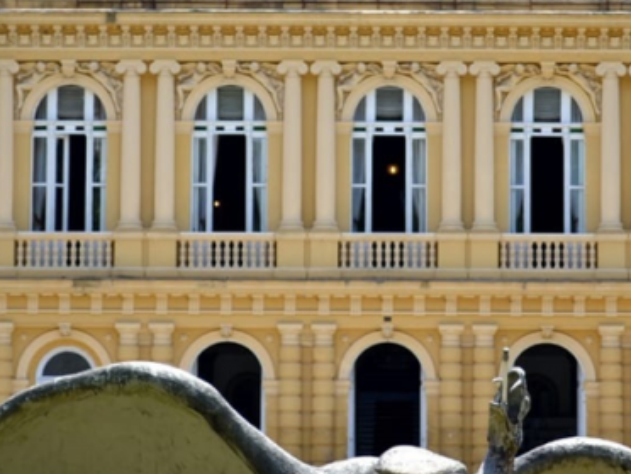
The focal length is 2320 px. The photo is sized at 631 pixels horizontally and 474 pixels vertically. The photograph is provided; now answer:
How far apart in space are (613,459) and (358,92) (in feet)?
98.6

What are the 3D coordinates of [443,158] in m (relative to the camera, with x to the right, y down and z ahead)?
(2.35, -1.43, 42.56)

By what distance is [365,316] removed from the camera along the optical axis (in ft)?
138

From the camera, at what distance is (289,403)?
41755mm

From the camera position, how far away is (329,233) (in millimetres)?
42326

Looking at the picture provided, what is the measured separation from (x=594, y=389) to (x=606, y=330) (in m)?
1.09

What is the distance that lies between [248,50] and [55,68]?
3.59 metres

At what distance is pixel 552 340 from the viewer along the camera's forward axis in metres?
42.0

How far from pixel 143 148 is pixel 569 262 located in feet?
26.6

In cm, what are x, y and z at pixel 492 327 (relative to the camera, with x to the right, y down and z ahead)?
(320, 162, 4175)

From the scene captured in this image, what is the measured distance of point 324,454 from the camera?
41788 mm

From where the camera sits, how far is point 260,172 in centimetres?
4303

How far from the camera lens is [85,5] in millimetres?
42691

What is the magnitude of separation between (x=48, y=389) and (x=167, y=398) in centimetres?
65

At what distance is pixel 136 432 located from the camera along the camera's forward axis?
524 inches

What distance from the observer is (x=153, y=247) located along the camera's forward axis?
42.5 m

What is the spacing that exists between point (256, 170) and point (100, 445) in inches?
1172

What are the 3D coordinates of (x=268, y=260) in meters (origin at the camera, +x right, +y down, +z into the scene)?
(-0.85, 0.43, 42.39)
